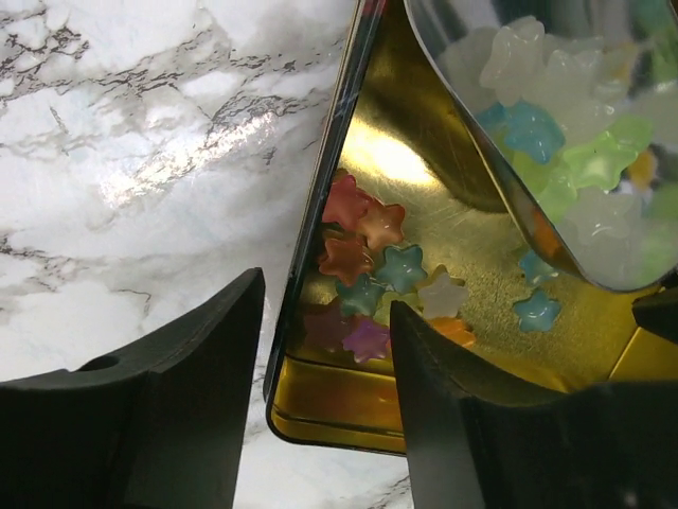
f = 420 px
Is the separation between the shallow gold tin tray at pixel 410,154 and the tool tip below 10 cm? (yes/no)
Yes.
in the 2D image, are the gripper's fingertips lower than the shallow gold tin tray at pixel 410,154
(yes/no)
Yes.
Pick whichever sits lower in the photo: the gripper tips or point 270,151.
The gripper tips.
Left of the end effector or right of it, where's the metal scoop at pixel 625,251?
Right.
